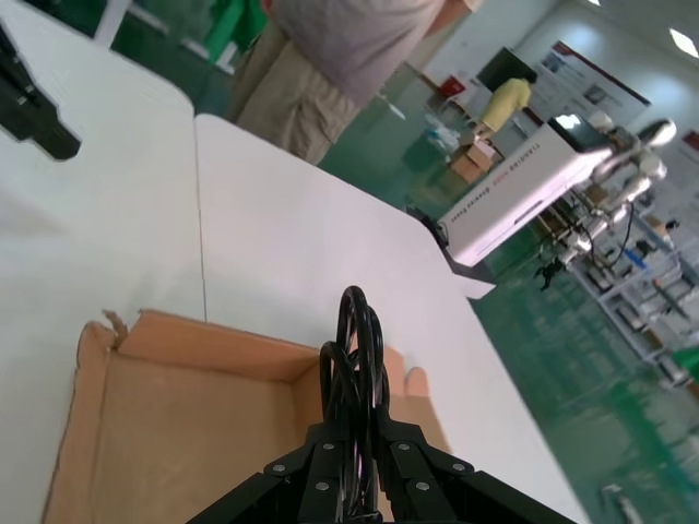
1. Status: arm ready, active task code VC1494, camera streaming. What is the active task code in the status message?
The active task code is VC1494.
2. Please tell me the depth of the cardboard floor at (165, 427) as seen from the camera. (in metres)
~0.31 meters
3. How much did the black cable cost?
Can't tell from the photo.
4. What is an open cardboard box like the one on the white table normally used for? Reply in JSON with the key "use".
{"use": "holding, storing or shipping items"}
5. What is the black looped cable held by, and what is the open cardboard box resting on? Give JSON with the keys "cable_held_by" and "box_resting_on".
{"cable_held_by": "black gripper", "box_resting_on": "white table"}
